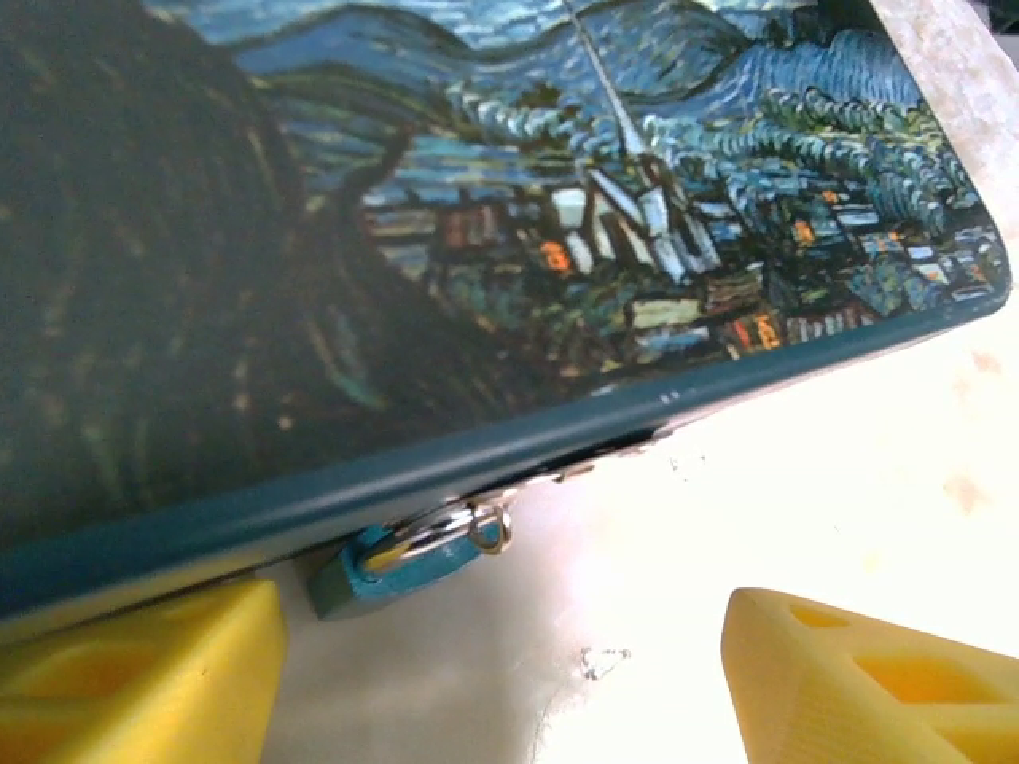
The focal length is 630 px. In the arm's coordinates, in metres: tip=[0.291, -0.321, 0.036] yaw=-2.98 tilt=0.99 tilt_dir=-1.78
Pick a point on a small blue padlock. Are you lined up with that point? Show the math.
Small blue padlock: pixel (387, 567)
Where the gripper would land if it went straight down: (445, 625)
Error right in the picture ≈ -0.017 m
Error up in the picture ≈ 0.007 m
Picture right, in the arm's axes = (cos(yaw), sin(yaw)) = (cos(-2.98), sin(-2.98)) = (-0.987, -0.161)
Picture up, in the arm's axes = (-sin(yaw), cos(yaw)) = (0.161, -0.987)
Move = error right × picture right + error up × picture up = -0.017 × (-0.987, -0.161) + 0.007 × (0.161, -0.987) = (0.018, -0.004) m
New position = tip + move = (0.291, -0.321) + (0.018, -0.004) = (0.309, -0.325) m
Length of the move = √(0.018² + (-0.004)²) = 0.018 m
Lined up (within 0.02 m)? 0.018 < 0.02, so yes
